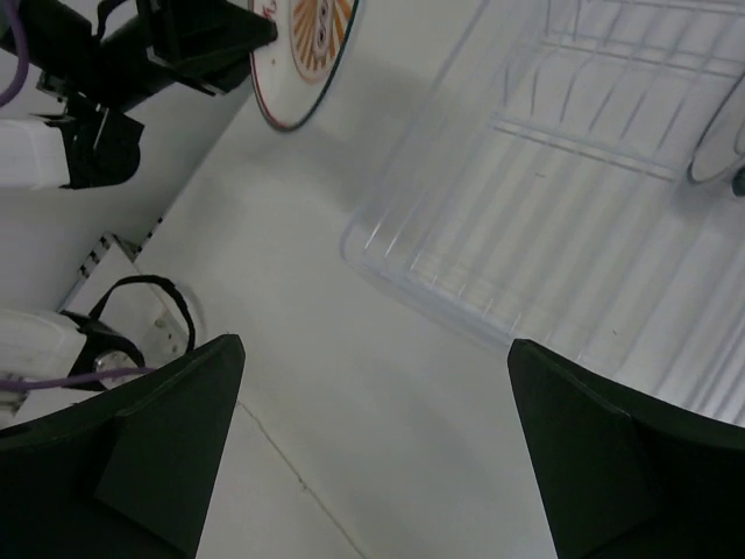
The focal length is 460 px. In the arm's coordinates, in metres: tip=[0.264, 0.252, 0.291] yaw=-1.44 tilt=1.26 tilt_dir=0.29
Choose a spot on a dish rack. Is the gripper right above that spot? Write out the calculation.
Dish rack: pixel (533, 212)
Going straight down, the gripper lands at: (527, 418)
Gap right in the image ≈ 0.030 m
Gap up in the image ≈ 0.195 m
Image right, in the arm's axes = (cos(yaw), sin(yaw)) = (cos(-1.44), sin(-1.44)) = (0.130, -0.991)
Image up, in the arm's axes = (-sin(yaw), cos(yaw)) = (0.991, 0.130)
Move = gap right * image right + gap up * image up = 0.030 * (0.130, -0.991) + 0.195 * (0.991, 0.130) = (0.197, -0.004) m
Target = tip + move = (0.264, 0.252) + (0.197, -0.004) = (0.461, 0.248) m
Distance to move = sqrt(0.197^2 + (-0.004)^2) = 0.197 m
Lined up (within 0.02 m)? 0.197 >= 0.02, so no
